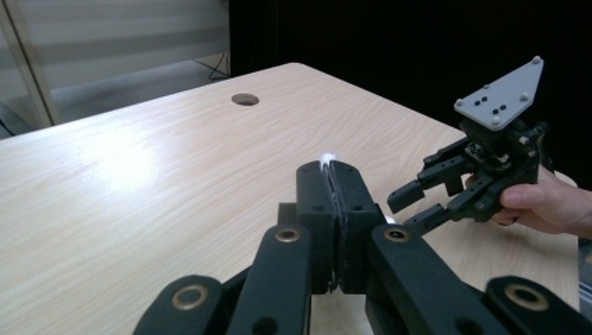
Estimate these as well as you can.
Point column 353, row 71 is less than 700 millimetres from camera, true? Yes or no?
no
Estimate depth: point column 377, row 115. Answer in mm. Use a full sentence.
The range from the camera to point column 377, row 115 is 576 millimetres.
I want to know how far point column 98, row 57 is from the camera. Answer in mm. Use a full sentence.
Point column 98, row 57 has a depth from the camera of 1312 millimetres.
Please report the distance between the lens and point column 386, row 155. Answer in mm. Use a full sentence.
The estimated depth of point column 386, row 155 from the camera is 465 millimetres.
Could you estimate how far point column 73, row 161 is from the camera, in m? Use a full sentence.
Point column 73, row 161 lies at roughly 0.354 metres from the camera.
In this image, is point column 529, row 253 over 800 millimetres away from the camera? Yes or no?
no
